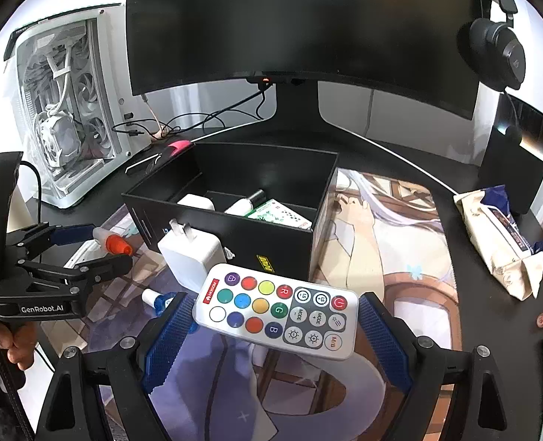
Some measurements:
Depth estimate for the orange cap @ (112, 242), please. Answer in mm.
169 mm.
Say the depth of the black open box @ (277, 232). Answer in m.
0.13 m.
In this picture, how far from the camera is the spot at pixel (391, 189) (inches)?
11 in.
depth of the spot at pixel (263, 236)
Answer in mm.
140 mm.
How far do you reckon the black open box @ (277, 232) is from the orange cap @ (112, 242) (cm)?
15 cm.
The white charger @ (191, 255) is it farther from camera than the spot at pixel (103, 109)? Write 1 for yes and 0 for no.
0
